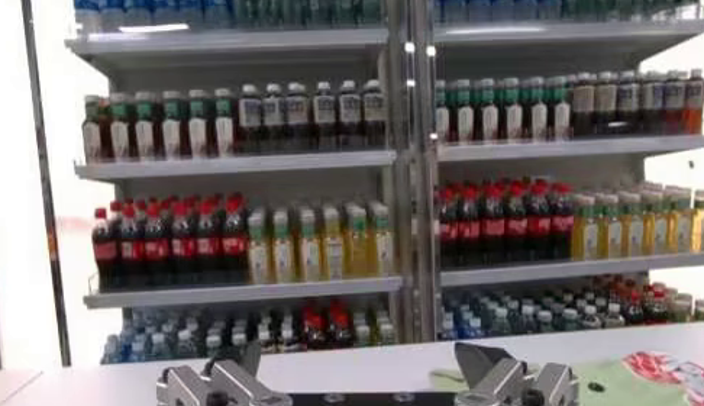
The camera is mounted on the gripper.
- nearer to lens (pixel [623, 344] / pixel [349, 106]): pixel [623, 344]
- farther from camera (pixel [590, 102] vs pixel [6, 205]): pixel [6, 205]
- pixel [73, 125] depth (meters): 1.73
